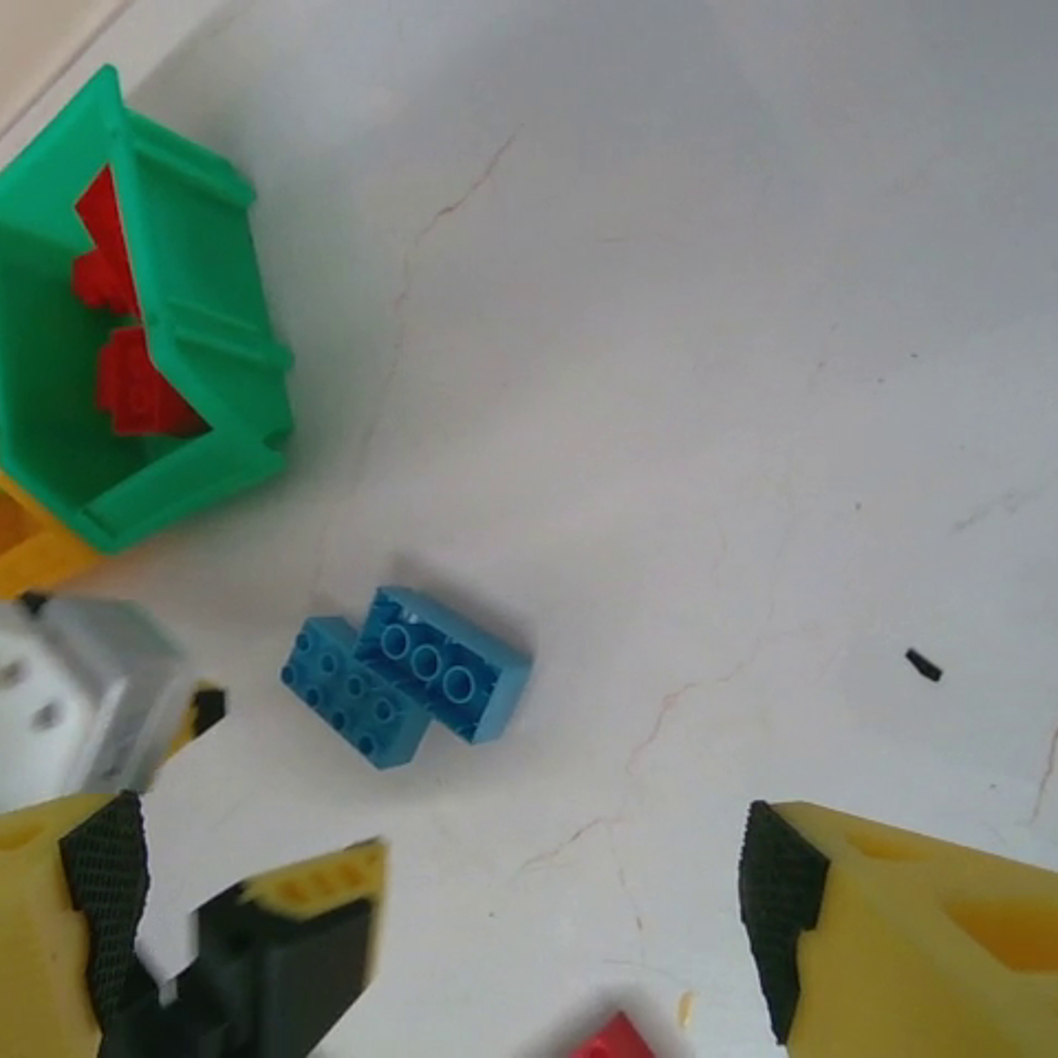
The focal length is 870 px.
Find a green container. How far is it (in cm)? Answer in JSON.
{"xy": [115, 486], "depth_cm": 42.7}
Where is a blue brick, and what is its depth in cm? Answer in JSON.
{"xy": [419, 644], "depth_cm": 32.2}
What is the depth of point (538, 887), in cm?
31.0
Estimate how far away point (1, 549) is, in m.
0.50
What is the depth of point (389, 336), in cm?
36.6
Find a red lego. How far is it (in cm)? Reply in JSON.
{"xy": [135, 395], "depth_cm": 39.6}
